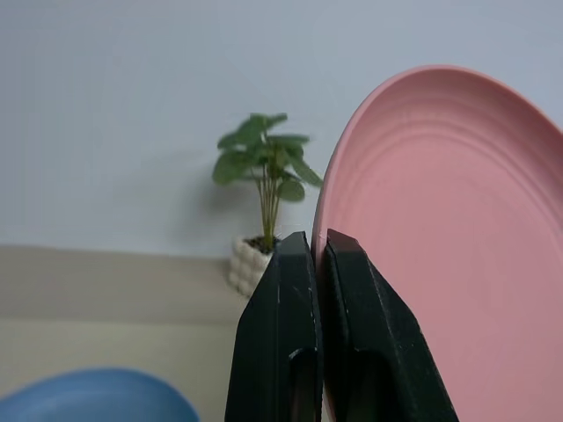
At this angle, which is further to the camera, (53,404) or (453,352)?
(53,404)

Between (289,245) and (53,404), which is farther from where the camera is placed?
(53,404)

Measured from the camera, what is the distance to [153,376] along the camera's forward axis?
1.019 ft

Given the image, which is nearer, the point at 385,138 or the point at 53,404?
the point at 385,138

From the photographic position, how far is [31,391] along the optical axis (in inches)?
11.01

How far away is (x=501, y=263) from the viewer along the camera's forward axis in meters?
0.161

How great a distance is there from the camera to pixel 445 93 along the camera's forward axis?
0.156 meters

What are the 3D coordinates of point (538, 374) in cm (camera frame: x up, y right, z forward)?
(-7.0, 10.9, 14.6)

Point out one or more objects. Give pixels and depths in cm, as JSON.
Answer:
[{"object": "small potted plant", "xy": [263, 211], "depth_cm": 53.8}]

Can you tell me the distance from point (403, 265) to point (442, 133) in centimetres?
7.1

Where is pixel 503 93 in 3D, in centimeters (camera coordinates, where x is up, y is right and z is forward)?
(5.7, 10.8, 16.7)

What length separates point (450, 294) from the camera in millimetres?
139

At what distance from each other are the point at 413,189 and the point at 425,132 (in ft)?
0.098

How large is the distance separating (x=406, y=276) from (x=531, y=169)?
111 millimetres

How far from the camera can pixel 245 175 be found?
537 mm

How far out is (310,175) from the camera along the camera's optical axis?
50.2 centimetres

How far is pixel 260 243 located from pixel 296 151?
152 mm

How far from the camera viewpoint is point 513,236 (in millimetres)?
172
